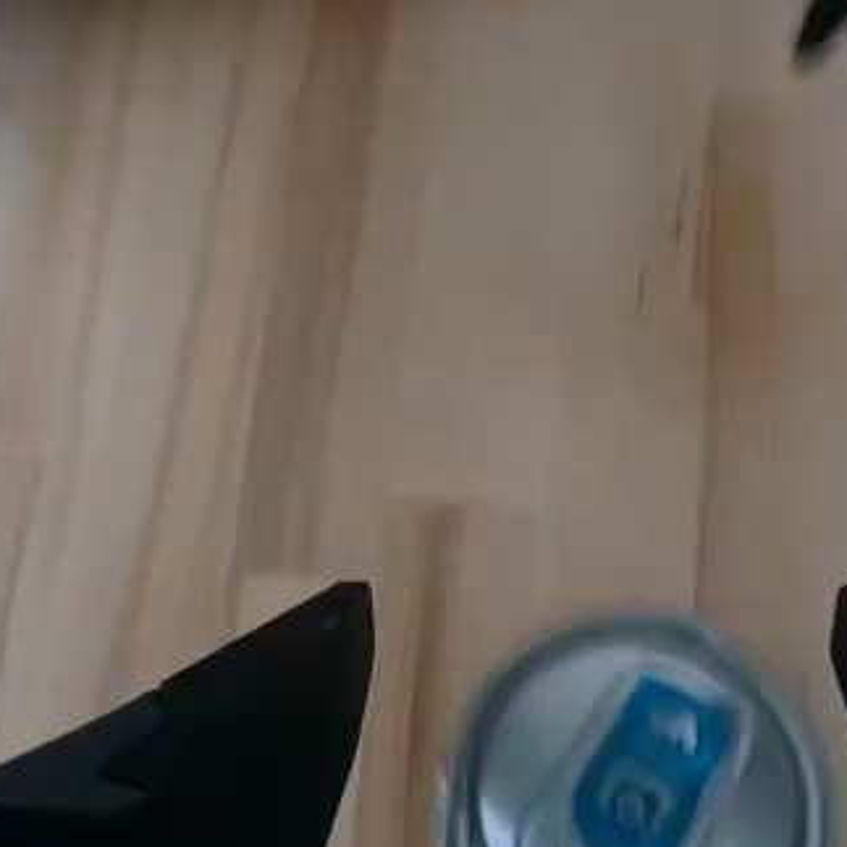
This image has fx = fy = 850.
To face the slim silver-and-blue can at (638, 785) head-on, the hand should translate 0.00 meters right and 0.02 meters down.
